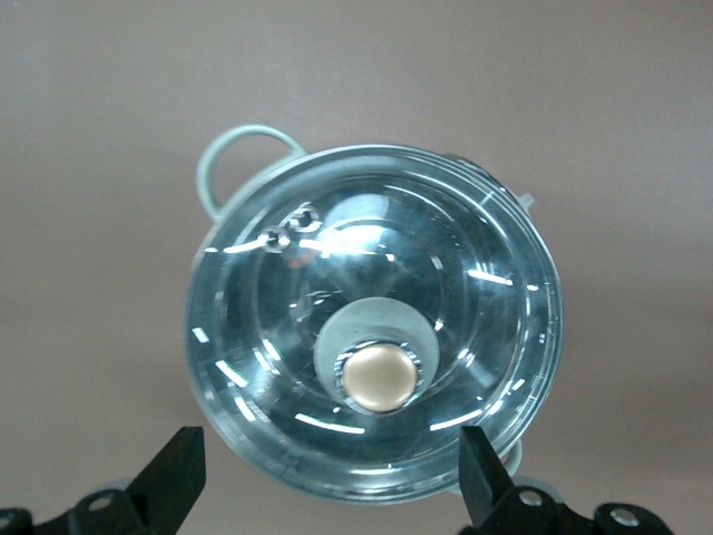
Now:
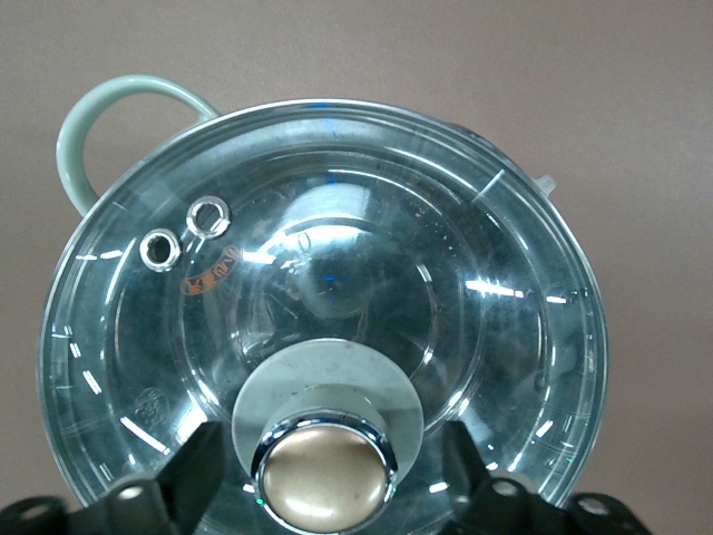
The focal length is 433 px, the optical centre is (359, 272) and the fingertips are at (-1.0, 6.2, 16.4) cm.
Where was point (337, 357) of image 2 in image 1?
[385, 308]
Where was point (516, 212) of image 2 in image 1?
[502, 219]
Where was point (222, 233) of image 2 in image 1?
[315, 230]
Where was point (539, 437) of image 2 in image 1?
[514, 390]
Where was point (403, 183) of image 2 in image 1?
[425, 196]
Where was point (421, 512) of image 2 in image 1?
[427, 435]
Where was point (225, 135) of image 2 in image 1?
[313, 165]
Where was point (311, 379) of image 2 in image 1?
[368, 323]
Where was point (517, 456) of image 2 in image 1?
[496, 402]
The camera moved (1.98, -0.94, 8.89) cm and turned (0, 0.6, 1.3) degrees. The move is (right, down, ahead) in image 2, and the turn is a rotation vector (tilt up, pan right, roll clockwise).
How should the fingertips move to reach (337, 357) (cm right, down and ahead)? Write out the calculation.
Same point in image 1: (385, 308)
Lens distortion: small
Without the rotation = (385, 308) rotated by (0, -0.6, -1.3) degrees = (381, 307)
Disparity in y = 307 − 357 = -50 px
Pixels from centre = 307 − 272 = 35 px
Depth = (focal length × move down − pixels from centre × move ahead) / disparity = (433 × (-0.94) − 35 × 8.89) / (-50) = (-407.02 − 311.15) / (-50) = -718.17 / (-50) = 14.4 cm
Right of the camera = (x − centre x) × depth / focal length = (337 − 359) × 14.4 / 433 = -0.7 cm
Down from the camera = (y − centre y) × depth / focal length = (357 − 272) × 14.4 / 433 = 2.8 cm
From the fingertips = (right, down, depth) − fingertips = (-0.7, 2.8, 14.4) − (-1.0, 6.2, 16.4) = (0.3, -3.4, -2.0) cm
Is that point where the fingertips would close? no
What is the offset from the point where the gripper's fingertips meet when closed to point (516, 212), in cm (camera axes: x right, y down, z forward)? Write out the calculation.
Same point in image 1: (502, 219)
Lens distortion: small
Without the rotation = (502, 219) rotated by (0, -0.6, -1.3) degrees = (496, 216)
Disparity in x = 496 − 516 = -20 px
Pixels from centre = 496 − 359 = 137 px
Depth = (focal length × move right − pixels from centre × move ahead) / disparity = (433 × 1.98 − 137 × 8.89) / (-20) = (857.34 − 1217.93) / (-20) = -360.59 / (-20) = 18.0 cm
Right of the camera = (x − centre x) × depth / focal length = (516 − 359) × 18.0 / 433 = 6.5 cm
Down from the camera = (y − centre y) × depth / focal length = (212 − 272) × 18.0 / 433 = -2.5 cm
From the fingertips = (right, down, depth) − fingertips = (6.5, -2.5, 18.0) − (-1.0, 6.2, 16.4) = (7.5, -8.7, 1.6) cm
Is that point where the fingertips would close? no
